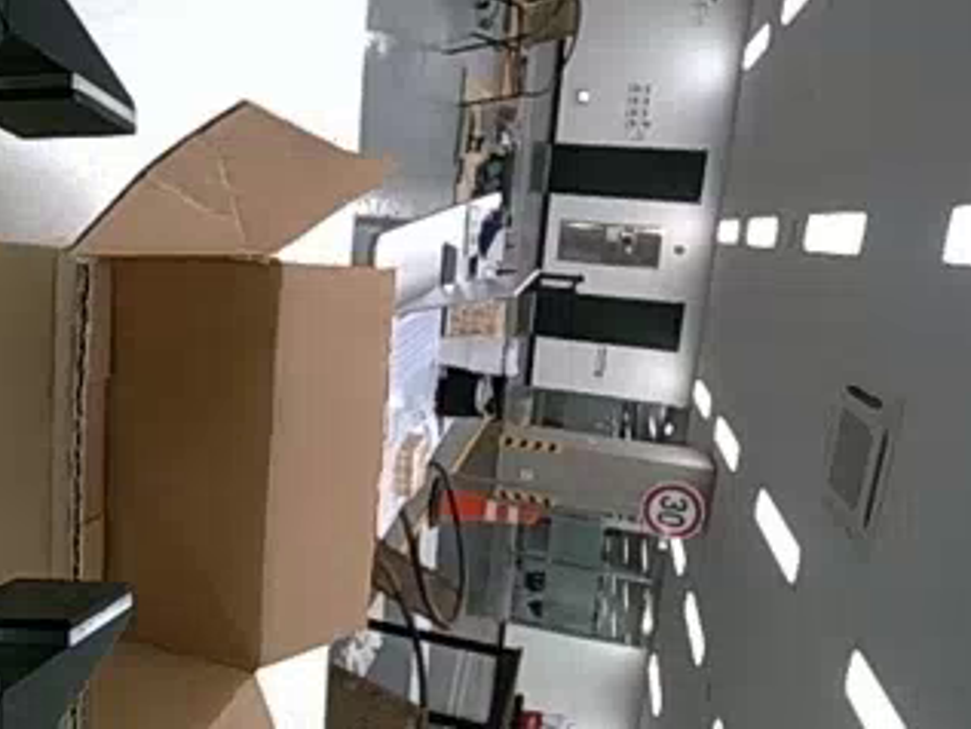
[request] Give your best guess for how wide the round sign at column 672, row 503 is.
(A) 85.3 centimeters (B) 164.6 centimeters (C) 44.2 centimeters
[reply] C
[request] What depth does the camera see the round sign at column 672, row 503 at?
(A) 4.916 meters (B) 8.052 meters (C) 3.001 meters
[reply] A
